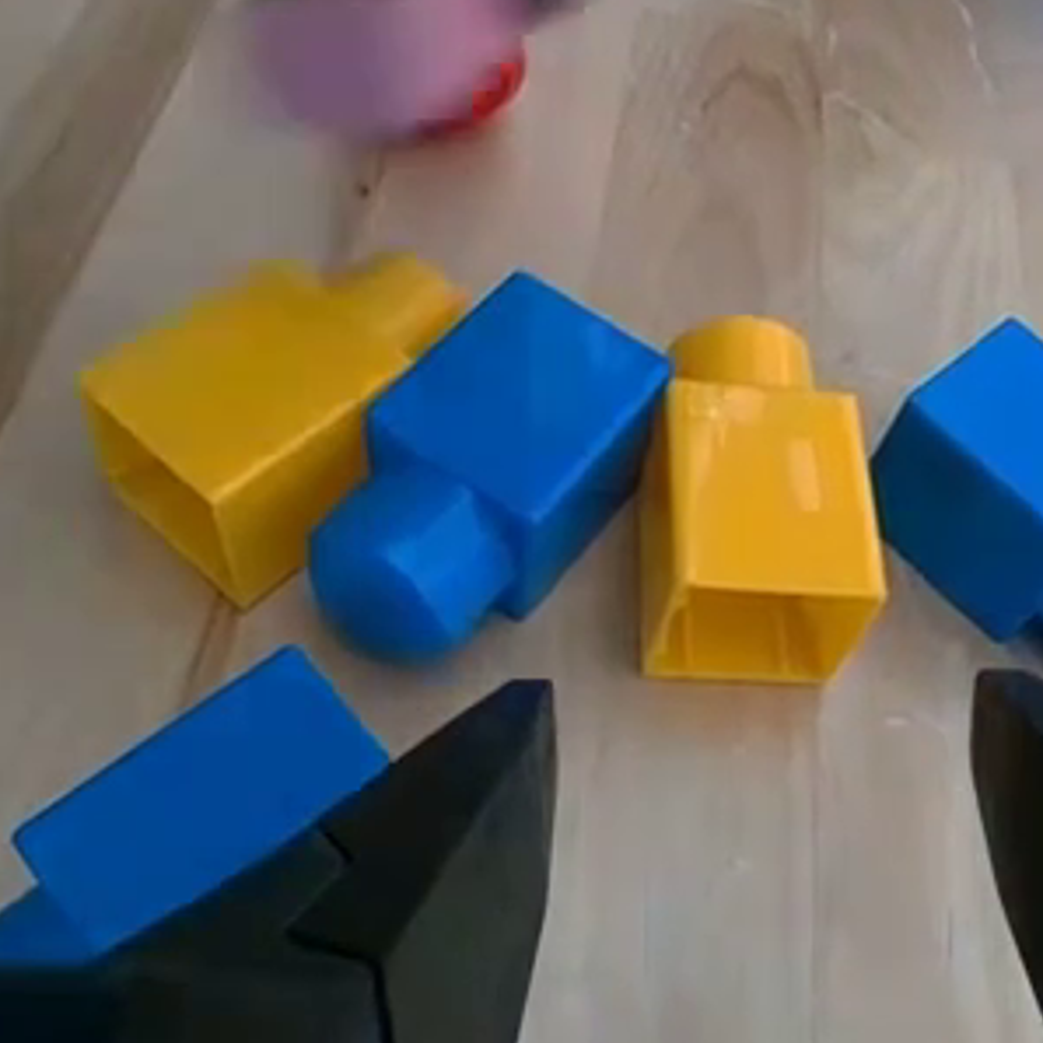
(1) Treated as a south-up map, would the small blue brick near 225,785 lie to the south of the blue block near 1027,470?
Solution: no
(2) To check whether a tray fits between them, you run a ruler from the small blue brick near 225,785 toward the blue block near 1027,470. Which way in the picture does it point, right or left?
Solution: right
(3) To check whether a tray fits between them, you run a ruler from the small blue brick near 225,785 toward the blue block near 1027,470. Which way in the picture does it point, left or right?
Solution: right
